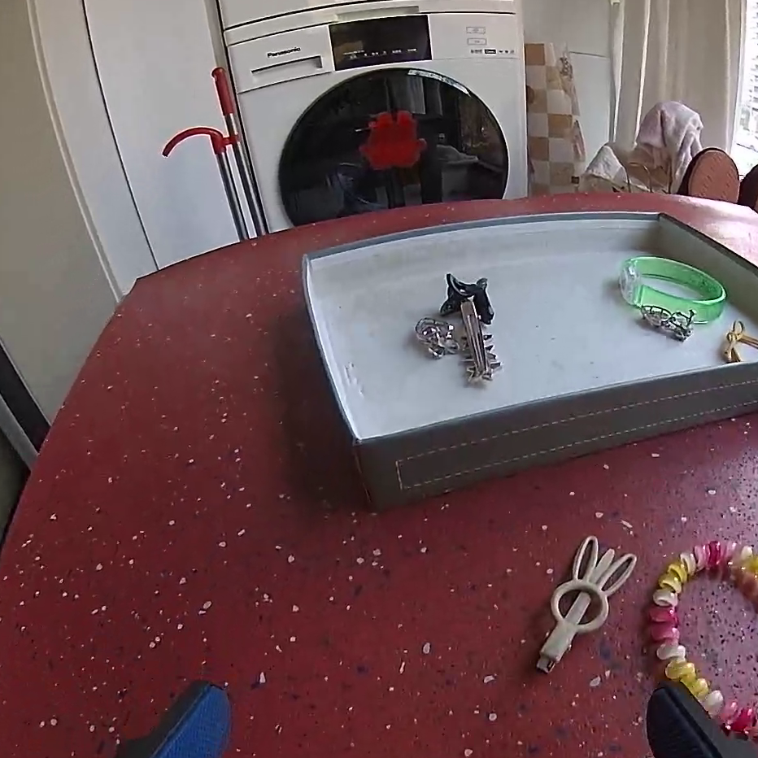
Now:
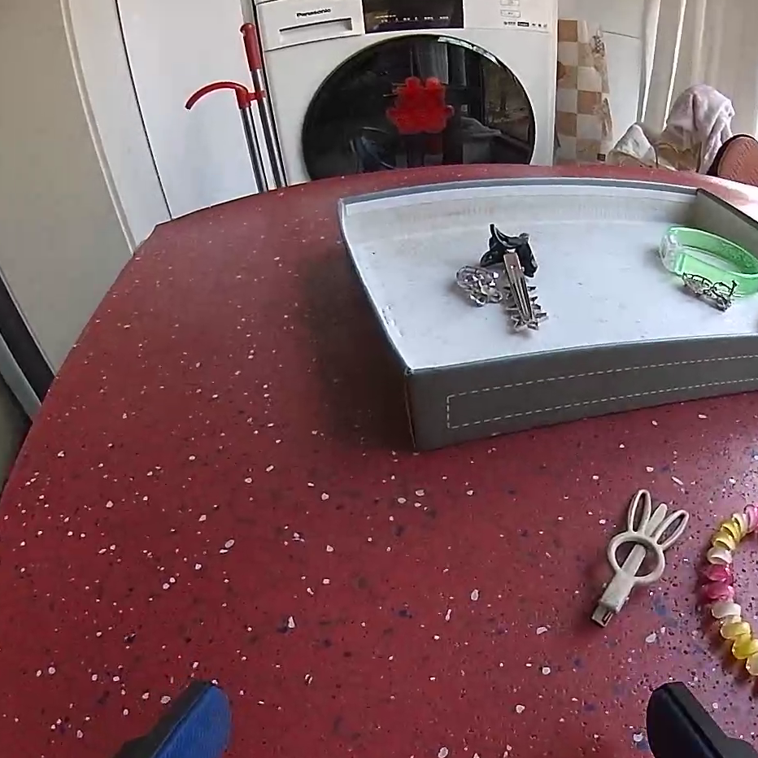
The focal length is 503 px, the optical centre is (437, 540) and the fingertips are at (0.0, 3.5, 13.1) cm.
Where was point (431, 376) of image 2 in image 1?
[380, 444]
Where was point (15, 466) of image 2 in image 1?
[11, 526]
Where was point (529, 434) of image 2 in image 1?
[480, 488]
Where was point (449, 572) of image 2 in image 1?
[403, 628]
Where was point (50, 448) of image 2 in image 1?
[43, 510]
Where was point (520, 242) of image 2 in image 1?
[477, 289]
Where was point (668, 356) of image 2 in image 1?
[617, 401]
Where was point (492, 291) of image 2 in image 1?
[449, 343]
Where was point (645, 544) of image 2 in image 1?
[590, 591]
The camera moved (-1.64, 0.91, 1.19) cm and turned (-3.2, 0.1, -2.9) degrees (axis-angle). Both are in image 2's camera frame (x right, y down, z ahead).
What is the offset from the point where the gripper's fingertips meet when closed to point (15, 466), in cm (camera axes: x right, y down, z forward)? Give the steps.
Match in image 1: (11, 526)
Lens distortion: too large to triangulate
Depth ≈ 20.0 cm
Right of the camera ≈ -23.1 cm
Down from the camera ≈ -4.1 cm
Offset = (right, down, depth) − fingertips = (-23.1, -4.1, 20.0) − (0.0, 3.5, 13.1) = (-23.1, -7.6, 6.9) cm
Between the fingers? no
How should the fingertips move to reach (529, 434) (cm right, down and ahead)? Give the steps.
Match in image 1: (480, 488)
Lens distortion: small
Corrected for the turn = (480, 488) rotated by (3.2, -0.1, 2.9) degrees = (483, 462)
Shift in x = 483 − 529 = -46 px
Pixels from centre = 483 − 437 = 46 px
Depth = (focal length × move right − pixels from centre × move ahead) ÷ shift = (503 × (-1.64) − 46 × 1.19) ÷ (-46) = (-824.92 − 54.74) ÷ (-46) = -879.66 ÷ (-46) = 19.1 cm
Right of the camera = (x − centre x) × depth ÷ focal length = (529 − 437) × 19.1 ÷ 503 = 3.5 cm
Down from the camera = (y − centre y) × depth ÷ focal length = (434 − 540) × 19.1 ÷ 503 = -4.0 cm
Offset = (right, down, depth) − fingertips = (3.5, -4.0, 19.1) − (0.0, 3.5, 13.1) = (3.5, -7.5, 6.0) cm
Between the fingers? no
